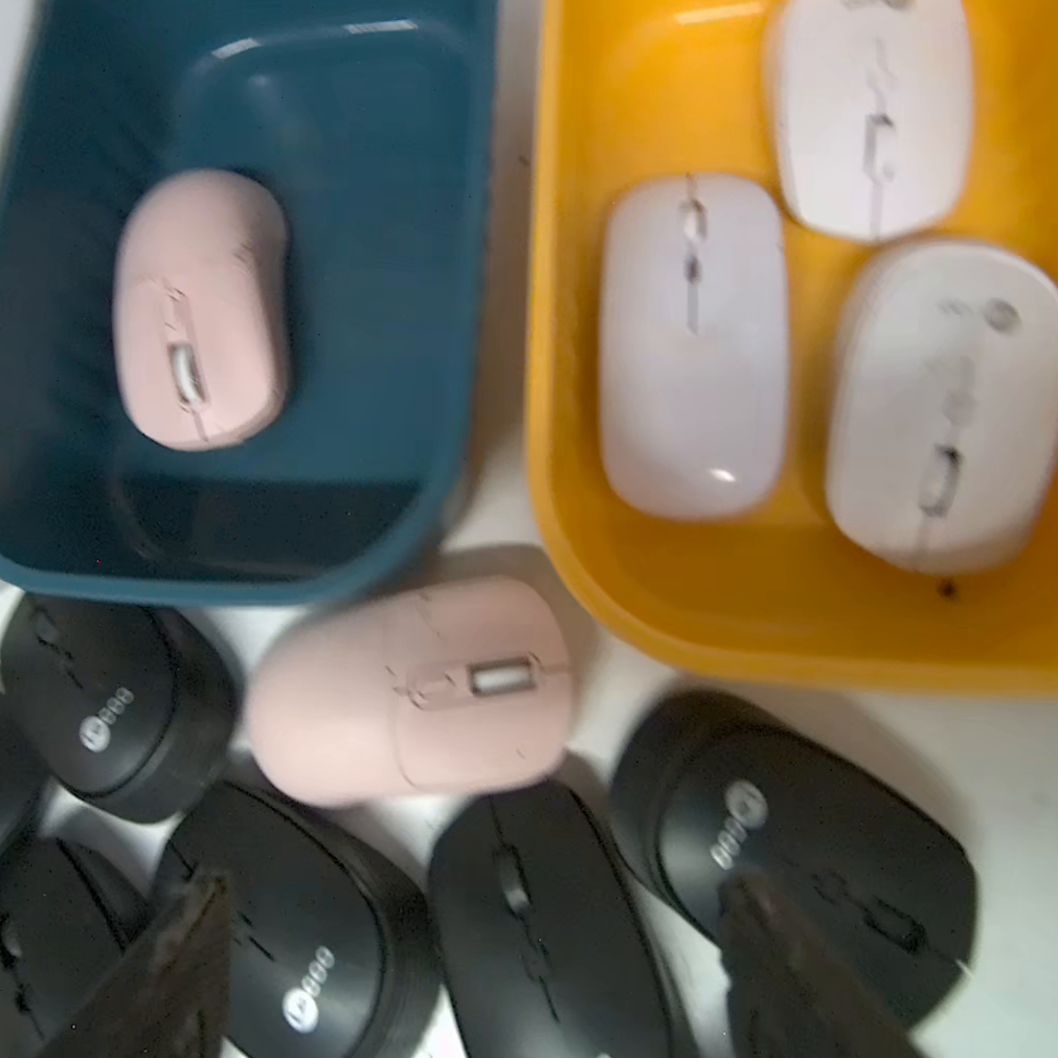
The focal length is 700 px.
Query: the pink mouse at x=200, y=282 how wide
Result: 5.8 centimetres
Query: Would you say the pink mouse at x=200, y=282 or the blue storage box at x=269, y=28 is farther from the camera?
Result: the blue storage box
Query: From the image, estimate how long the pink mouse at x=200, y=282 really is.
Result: 10.1 centimetres
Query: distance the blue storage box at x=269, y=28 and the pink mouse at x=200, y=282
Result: 12.6 centimetres
